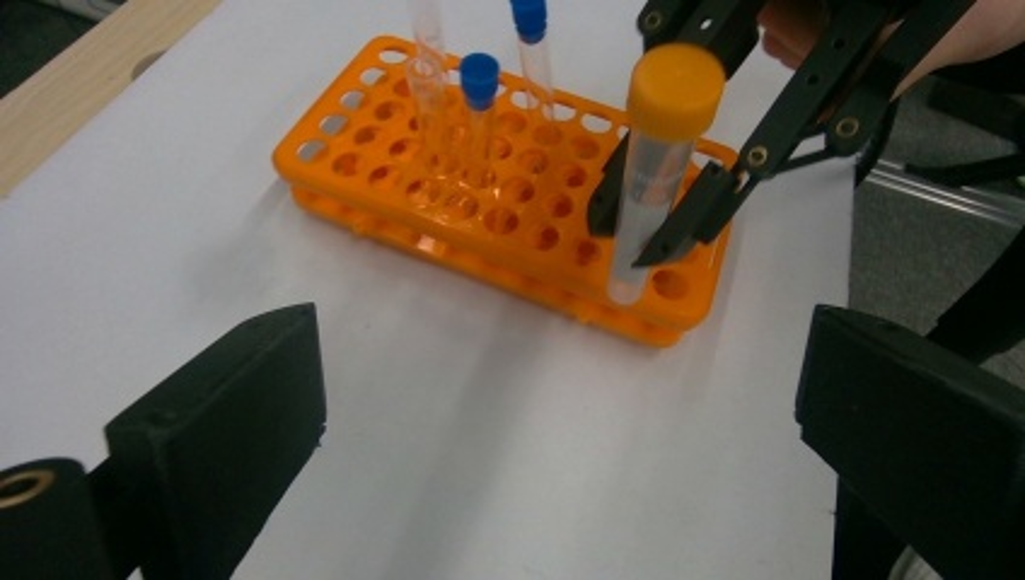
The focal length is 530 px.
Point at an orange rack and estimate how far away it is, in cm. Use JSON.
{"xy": [499, 230], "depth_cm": 28.1}
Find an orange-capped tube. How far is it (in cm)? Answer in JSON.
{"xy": [678, 78], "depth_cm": 11.7}
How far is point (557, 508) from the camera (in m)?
0.25
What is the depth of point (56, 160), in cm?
33.1
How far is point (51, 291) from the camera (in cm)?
28.8
